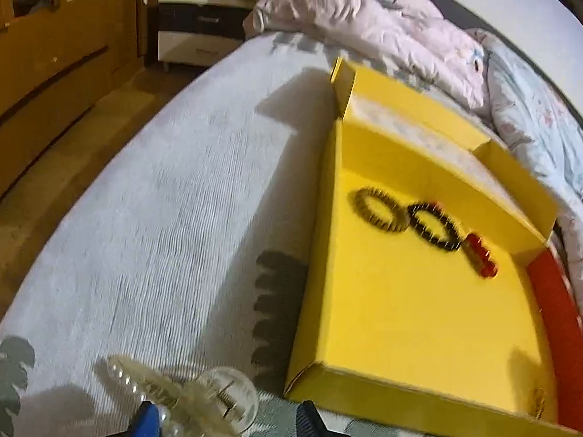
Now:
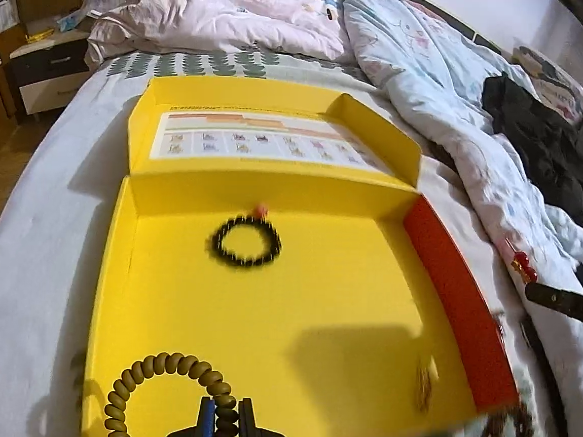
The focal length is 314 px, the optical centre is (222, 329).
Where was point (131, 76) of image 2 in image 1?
[302, 50]
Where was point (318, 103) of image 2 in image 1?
[470, 140]
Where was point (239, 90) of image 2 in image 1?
[411, 99]
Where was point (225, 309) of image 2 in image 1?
[414, 271]
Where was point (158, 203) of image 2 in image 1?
[355, 157]
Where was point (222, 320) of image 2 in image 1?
[412, 279]
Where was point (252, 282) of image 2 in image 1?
[433, 259]
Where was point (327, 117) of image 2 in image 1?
[474, 155]
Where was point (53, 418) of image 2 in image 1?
[221, 309]
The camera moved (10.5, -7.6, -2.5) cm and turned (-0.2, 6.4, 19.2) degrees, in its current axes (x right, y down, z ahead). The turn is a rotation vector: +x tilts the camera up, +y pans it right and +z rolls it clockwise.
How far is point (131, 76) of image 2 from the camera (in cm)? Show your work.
Same point in image 1: (302, 50)
Lens distortion: too large to triangulate
Depth by eye: about 46.8 cm
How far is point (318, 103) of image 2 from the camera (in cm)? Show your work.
Same point in image 1: (470, 140)
Lens distortion: too large to triangulate
Depth by eye: about 41.2 cm
